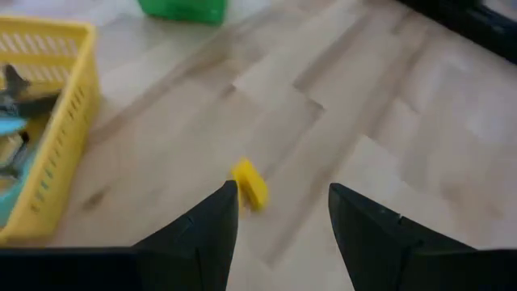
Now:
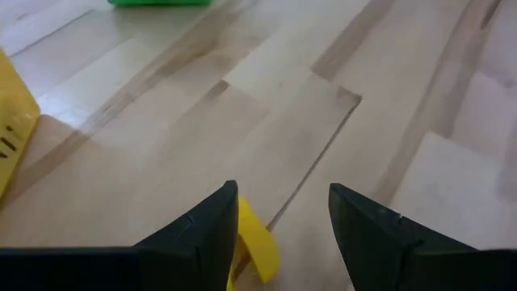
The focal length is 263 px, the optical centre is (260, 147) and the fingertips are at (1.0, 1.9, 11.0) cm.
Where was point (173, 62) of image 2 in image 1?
[196, 66]
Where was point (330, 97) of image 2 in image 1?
[303, 107]
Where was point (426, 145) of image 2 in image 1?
[360, 145]
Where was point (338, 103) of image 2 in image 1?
[308, 111]
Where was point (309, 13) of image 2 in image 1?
[294, 41]
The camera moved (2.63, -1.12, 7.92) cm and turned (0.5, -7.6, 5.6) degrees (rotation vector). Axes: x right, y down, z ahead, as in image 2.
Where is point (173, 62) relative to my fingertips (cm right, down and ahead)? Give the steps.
Match in image 1: (196, 66)
Lens distortion: small
With the camera's turn undone = (196, 66) rotated by (-0.5, 7.6, -5.6) degrees = (225, 75)
Disparity in x = 225 - 173 = 52 px
Pixels from centre = 225 - 260 = -35 px
Depth = (focal length * move right - pixels from centre * move ahead) / disparity = (263 * 2.63 - (-35) * 7.92) / 52 = (691.69 - (-277.2)) / 52 = 968.89 / 52 = 18.6 cm
Right of the camera = (x - centre x) * depth / focal length = (173 - 260) * 18.6 / 263 = -6.2 cm
Down from the camera = (y - centre y) * depth / focal length = (62 - 147) * 18.6 / 263 = -6.0 cm
Offset = (right, down, depth) - fingertips = (-6.2, -6.0, 18.6) - (1.0, 1.9, 11.0) = (-7.2, -7.9, 7.6) cm
If I closed now, would that point be between the fingertips? no
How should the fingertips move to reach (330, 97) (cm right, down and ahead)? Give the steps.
Match in image 1: (303, 107)
Lens distortion: small
With the camera's turn undone = (303, 107) rotated by (-0.5, 7.6, -5.6) degrees = (336, 102)
Disparity in x = 336 - 330 = 6 px, too small to triangulate
Estimated depth ≈ 17.9 cm
Right of the camera = (x - centre x) * depth / focal length = (330 - 260) * 17.9 / 263 = 4.8 cm
Down from the camera = (y - centre y) * depth / focal length = (97 - 147) * 17.9 / 263 = -3.4 cm
Offset = (right, down, depth) - fingertips = (4.8, -3.4, 17.9) - (1.0, 1.9, 11.0) = (3.8, -5.3, 6.9) cm
If I closed now, would that point be between the fingertips? no
